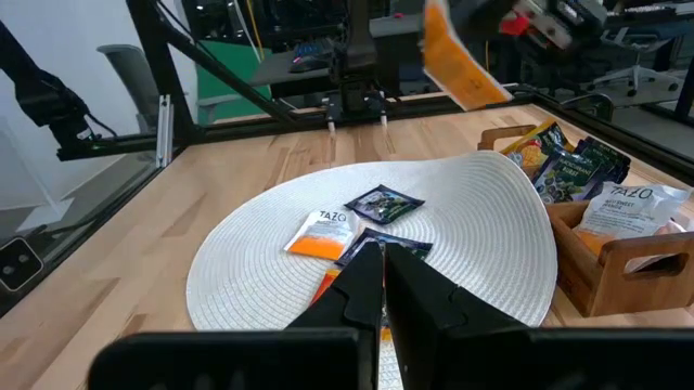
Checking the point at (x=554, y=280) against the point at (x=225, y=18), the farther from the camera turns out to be the point at (x=225, y=18).
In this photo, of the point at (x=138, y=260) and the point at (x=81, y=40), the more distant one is the point at (x=81, y=40).
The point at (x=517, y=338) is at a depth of 3.6 centimetres.
